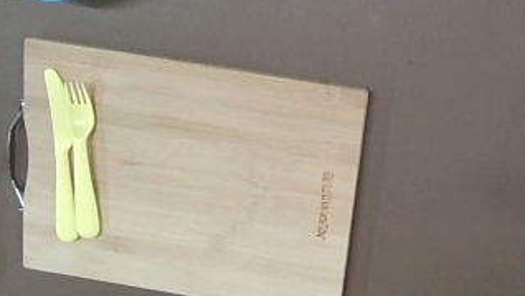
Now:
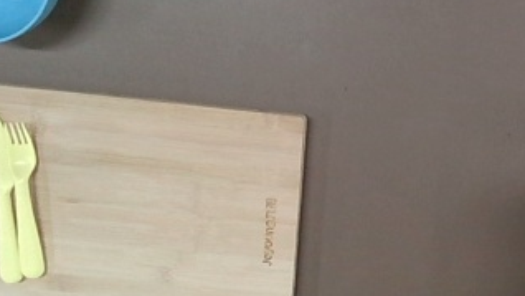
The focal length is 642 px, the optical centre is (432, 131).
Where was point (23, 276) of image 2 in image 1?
[79, 236]
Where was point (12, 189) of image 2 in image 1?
[70, 148]
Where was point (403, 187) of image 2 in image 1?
[464, 169]
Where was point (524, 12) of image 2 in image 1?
out of view
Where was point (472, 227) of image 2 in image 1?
out of view
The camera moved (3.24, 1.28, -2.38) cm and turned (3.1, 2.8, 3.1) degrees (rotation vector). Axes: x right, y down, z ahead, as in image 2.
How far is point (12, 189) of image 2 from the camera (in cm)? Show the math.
In image 1: (70, 148)
Lens distortion: too large to triangulate
Depth ≈ 62.2 cm
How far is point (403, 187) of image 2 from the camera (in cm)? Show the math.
In image 1: (464, 169)
Lens distortion: small
Corrected for the turn = (464, 169) rotated by (-3.1, -2.8, -3.1) degrees = (436, 203)
Parallax in x = 436 - 403 = 33 px
Pixels from centre = 436 - 432 = 4 px
Depth = (focal length * move right - pixels from centre * move ahead) / parallax = (642 * 3.24 - 4 * (-2.38)) / 33 = (2080.08 - (-9.52)) / 33 = 2089.6 / 33 = 63.3 cm
